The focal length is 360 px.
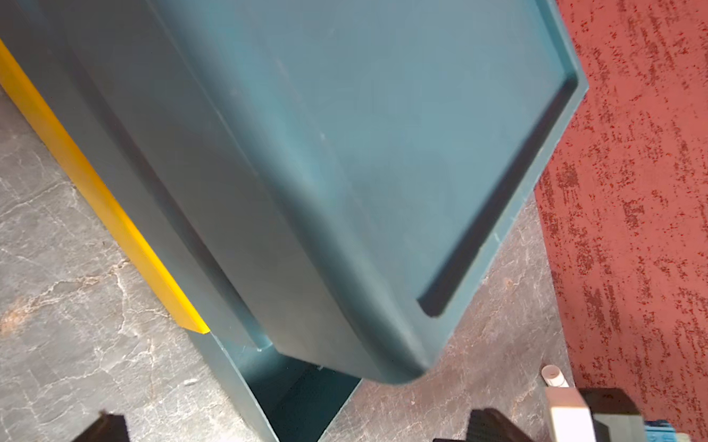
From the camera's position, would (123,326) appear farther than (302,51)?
Yes

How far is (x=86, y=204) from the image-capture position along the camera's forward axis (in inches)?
8.90

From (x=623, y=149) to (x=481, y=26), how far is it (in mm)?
622

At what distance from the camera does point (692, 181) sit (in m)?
0.598

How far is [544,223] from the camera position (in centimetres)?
74.4

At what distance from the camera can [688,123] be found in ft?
1.948

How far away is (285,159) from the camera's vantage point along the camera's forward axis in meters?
0.076

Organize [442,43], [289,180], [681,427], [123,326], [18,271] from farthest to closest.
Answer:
[681,427] > [123,326] > [18,271] > [442,43] > [289,180]

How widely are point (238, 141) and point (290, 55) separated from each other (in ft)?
0.077

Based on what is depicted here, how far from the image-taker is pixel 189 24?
68 mm

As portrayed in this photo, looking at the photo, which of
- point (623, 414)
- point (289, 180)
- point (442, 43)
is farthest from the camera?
point (623, 414)

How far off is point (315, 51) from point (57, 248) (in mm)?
232

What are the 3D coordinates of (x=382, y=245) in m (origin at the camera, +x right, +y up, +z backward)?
(0.006, -0.006, -0.091)

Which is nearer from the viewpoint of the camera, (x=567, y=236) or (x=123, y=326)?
(x=123, y=326)

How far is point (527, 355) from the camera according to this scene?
58.4 cm

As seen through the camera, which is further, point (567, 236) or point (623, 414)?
point (567, 236)

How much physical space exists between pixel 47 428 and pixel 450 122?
0.278 m

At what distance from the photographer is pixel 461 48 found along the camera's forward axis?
0.138m

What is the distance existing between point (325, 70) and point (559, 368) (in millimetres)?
698

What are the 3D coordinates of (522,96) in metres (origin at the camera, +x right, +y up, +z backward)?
(0.068, 0.049, -0.164)

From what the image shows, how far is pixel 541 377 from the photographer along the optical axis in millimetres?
600

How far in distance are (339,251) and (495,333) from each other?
51.5 cm

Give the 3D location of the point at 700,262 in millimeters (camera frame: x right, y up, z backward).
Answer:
(490, -57, -601)
